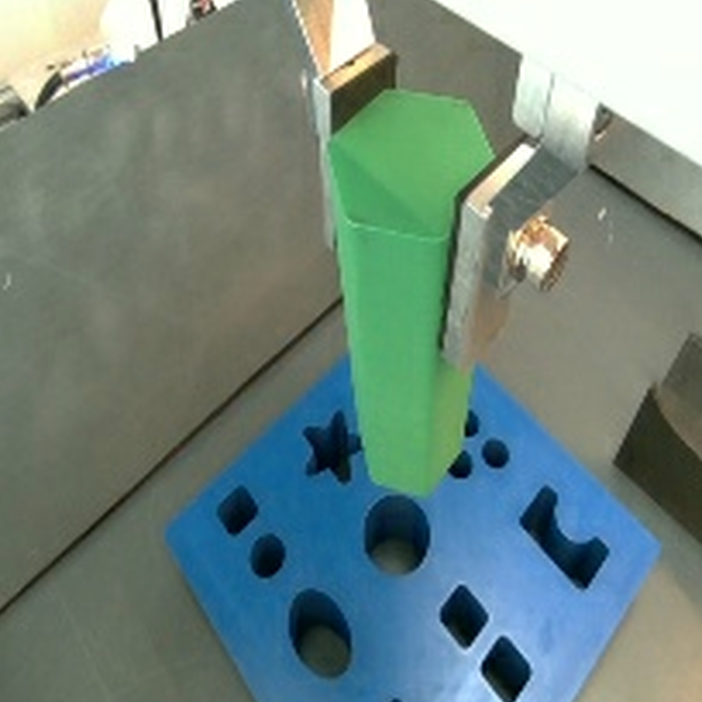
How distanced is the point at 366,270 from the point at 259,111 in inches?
14.49

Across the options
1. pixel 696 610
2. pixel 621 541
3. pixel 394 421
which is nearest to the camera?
pixel 394 421

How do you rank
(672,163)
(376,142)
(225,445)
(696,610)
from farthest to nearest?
1. (672,163)
2. (225,445)
3. (696,610)
4. (376,142)

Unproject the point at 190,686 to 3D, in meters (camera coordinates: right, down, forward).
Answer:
(-0.106, 0.167, 0.352)

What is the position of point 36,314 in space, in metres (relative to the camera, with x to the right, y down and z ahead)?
(-0.205, -0.017, 0.360)

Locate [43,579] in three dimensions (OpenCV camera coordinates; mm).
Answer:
(-225, 126, 395)

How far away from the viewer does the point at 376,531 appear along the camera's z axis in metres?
0.38

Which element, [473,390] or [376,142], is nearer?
[376,142]

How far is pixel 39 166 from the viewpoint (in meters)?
0.35

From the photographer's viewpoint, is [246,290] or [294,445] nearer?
[294,445]

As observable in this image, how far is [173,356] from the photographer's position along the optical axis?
432 millimetres

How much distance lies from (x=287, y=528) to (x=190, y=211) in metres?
0.21

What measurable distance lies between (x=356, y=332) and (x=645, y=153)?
0.59m

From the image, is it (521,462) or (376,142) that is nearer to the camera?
(376,142)

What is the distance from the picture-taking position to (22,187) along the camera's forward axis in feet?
1.14

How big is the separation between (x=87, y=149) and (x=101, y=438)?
153 mm

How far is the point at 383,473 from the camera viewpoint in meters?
0.20

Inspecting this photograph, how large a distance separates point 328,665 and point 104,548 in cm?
18.3

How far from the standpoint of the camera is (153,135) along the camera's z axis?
40.4cm

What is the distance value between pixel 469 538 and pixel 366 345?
0.23 meters

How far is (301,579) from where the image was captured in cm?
33.4

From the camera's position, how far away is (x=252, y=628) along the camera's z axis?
320 millimetres

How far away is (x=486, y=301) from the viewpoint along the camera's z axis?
0.13 m
